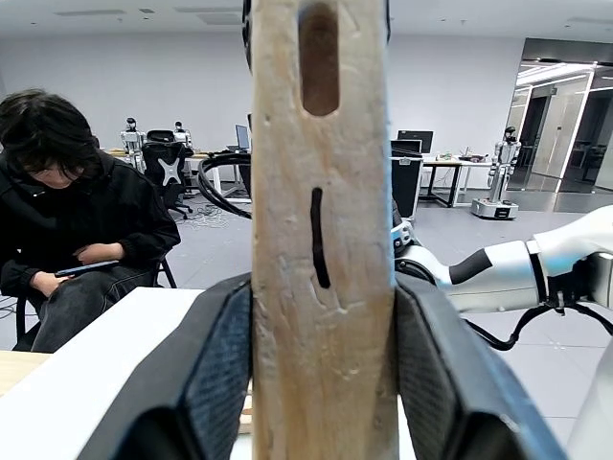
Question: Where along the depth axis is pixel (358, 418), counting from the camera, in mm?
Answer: The camera is 78 mm from pixel (358, 418).

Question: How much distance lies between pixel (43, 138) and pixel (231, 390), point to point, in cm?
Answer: Approximately 103.1 cm.

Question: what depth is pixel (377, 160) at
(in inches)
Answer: Depth: 3.0 in.

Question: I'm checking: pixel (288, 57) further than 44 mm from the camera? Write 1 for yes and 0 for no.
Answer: 1

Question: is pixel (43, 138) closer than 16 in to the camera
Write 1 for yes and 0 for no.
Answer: 0

